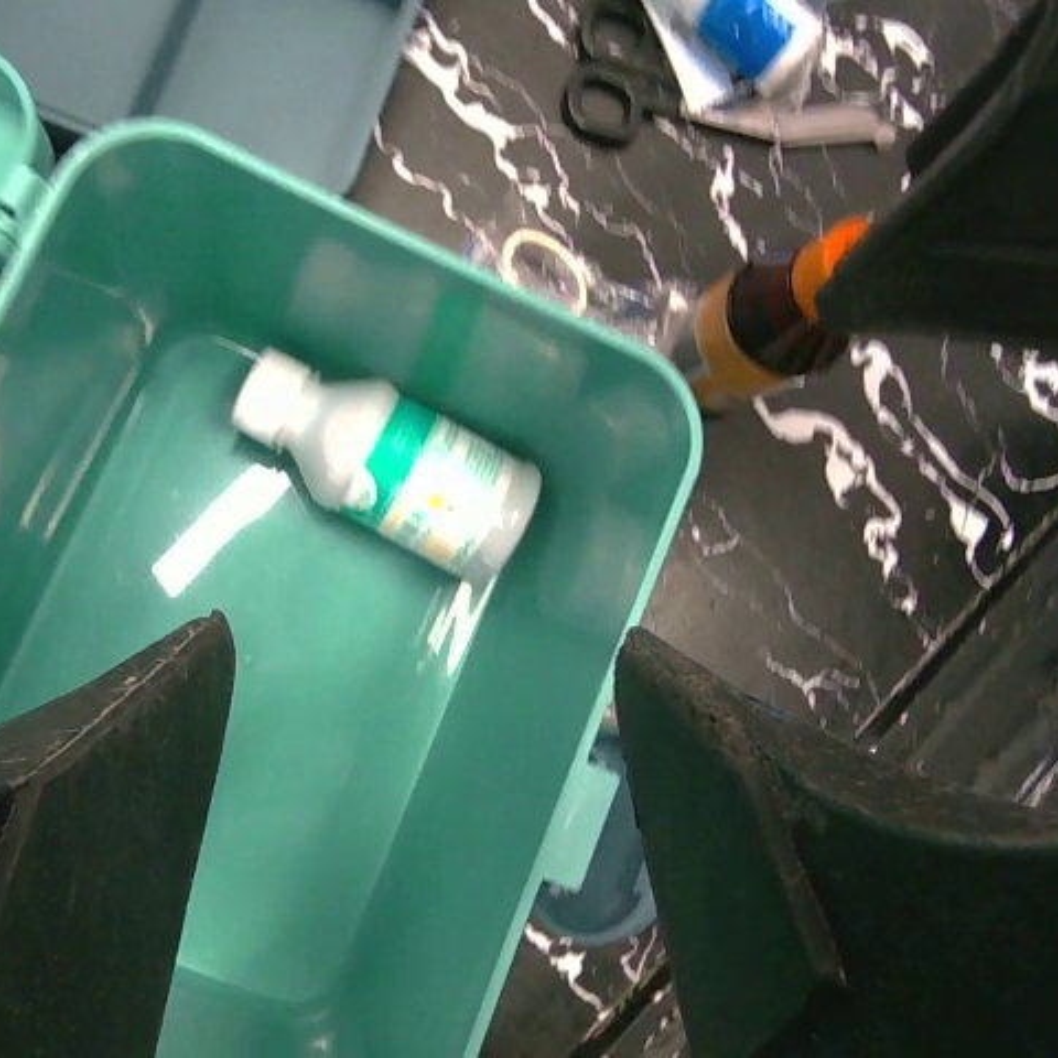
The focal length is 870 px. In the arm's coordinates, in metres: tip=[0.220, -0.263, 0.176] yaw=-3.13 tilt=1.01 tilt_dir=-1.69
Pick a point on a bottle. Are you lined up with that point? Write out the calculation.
Bottle: pixel (384, 461)
Spot straight below the gripper: (334, 644)
Error right in the picture ~ 0.010 m
Error up in the picture ~ 0.056 m
Picture right, in the arm's axes = (cos(yaw), sin(yaw)) = (cos(-3.13), sin(-3.13)) = (-1.000, -0.012)
Picture up, in the arm's axes = (-sin(yaw), cos(yaw)) = (0.012, -1.000)
Move = error right * picture right + error up * picture up = 0.010 * (-1.000, -0.012) + 0.056 * (0.012, -1.000) = (-0.009, -0.056) m
Goal = tip + move = (0.220, -0.263) + (-0.009, -0.056) = (0.211, -0.319) m
Length of the move = sqrt((-0.009)**2 + (-0.056)**2) = 0.057 m
Lined up (within 0.02 m)? 0.057 >= 0.02, so no
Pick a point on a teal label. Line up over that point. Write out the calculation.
Teal label: pixel (433, 490)
Spot straight below the gripper: (334, 644)
Error right in the picture ~ 0.026 m
Error up in the picture ~ 0.048 m
Picture right, in the arm's axes = (cos(yaw), sin(yaw)) = (cos(-3.13), sin(-3.13)) = (-1.000, -0.012)
Picture up, in the arm's axes = (-sin(yaw), cos(yaw)) = (0.012, -1.000)
Move = error right * picture right + error up * picture up = 0.026 * (-1.000, -0.012) + 0.048 * (0.012, -1.000) = (-0.025, -0.048) m
Goal = tip + move = (0.220, -0.263) + (-0.025, -0.048) = (0.195, -0.311) m
Length of the move = sqrt((-0.025)**2 + (-0.048)**2) = 0.054 m
Lined up already (within 0.02 m)? 0.054 >= 0.02, so no
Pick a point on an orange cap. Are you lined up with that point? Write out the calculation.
Orange cap: pixel (805, 265)
Spot straight below the gripper: (334, 644)
Error right in the picture ~ 0.128 m
Error up in the picture ~ 0.111 m
Picture right, in the arm's axes = (cos(yaw), sin(yaw)) = (cos(-3.13), sin(-3.13)) = (-1.000, -0.012)
Picture up, in the arm's axes = (-sin(yaw), cos(yaw)) = (0.012, -1.000)
Move = error right * picture right + error up * picture up = 0.128 * (-1.000, -0.012) + 0.111 * (0.012, -1.000) = (-0.127, -0.113) m
Goal = tip + move = (0.220, -0.263) + (-0.127, -0.113) = (0.093, -0.376) m
Length of the move = sqrt((-0.127)**2 + (-0.113)**2) = 0.170 m
Lined up (within 0.02 m)? 0.170 >= 0.02, so no
